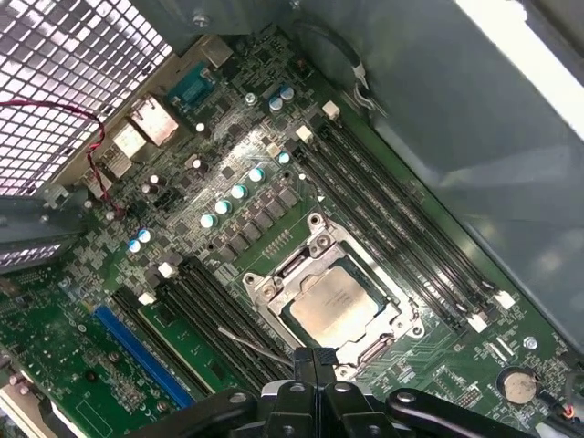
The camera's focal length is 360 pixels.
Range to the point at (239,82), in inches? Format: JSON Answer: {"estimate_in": 8.9}
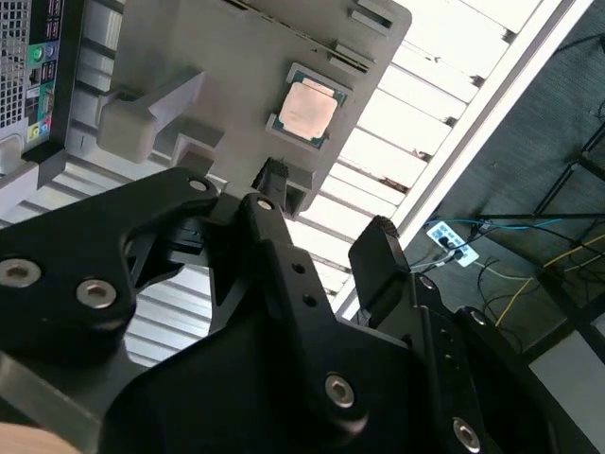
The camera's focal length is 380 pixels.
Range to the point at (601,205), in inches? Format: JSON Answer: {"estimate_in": 50.3}
